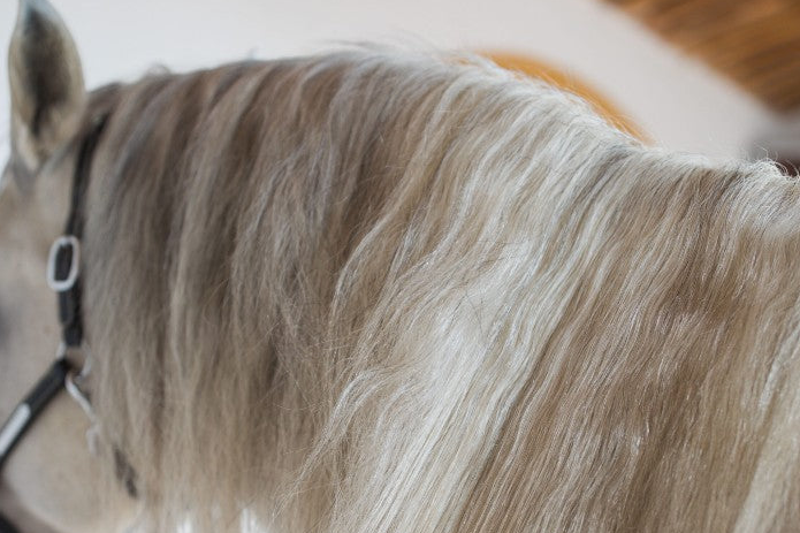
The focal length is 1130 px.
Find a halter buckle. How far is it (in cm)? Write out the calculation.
Pixel: (63, 263)
Endpoints: (59, 291), (68, 234)
Size in the image = sqrt((68 - 59)^2 + (291 - 234)^2) = 58 px
Physical size: about 5.0 cm
Depth = focal length * physical size / size in the image = 1130 * 5.0 / 58 = 97.4 cm
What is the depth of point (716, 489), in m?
0.719
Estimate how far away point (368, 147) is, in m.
0.885
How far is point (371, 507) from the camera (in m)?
0.814
